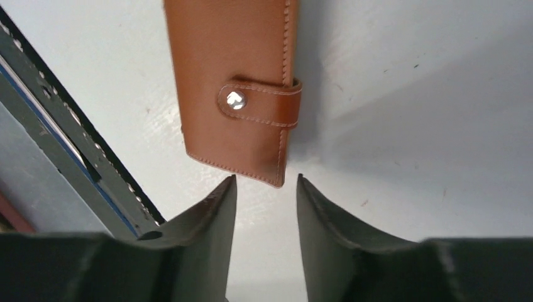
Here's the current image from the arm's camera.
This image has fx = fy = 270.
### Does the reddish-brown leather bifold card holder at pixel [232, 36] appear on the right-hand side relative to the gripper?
no

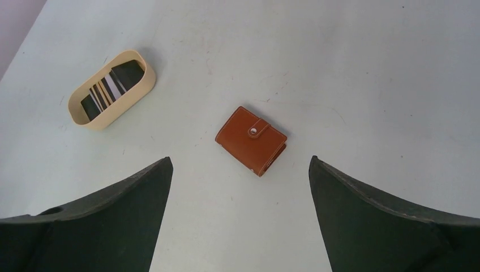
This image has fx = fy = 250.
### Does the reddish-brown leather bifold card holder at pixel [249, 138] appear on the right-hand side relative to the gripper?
yes

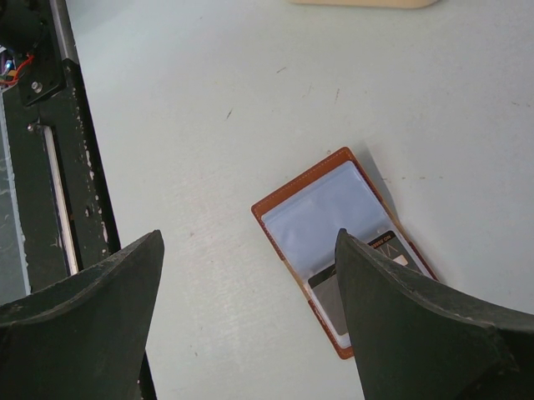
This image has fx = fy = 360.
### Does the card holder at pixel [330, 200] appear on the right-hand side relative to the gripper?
yes

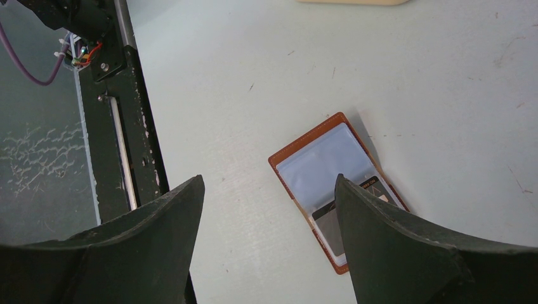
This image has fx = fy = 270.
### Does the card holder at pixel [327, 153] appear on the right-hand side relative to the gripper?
yes

